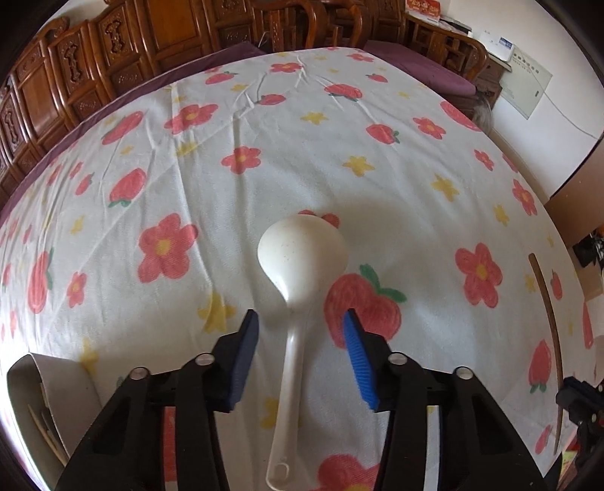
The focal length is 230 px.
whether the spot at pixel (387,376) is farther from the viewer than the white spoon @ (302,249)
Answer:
no
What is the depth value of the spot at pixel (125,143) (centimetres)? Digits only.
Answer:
20.7
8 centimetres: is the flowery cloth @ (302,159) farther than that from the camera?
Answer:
yes
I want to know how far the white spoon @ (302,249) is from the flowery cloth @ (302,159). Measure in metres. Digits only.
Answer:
0.097
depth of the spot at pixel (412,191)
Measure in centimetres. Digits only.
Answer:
17.1
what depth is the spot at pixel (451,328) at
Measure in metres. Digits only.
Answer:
0.127
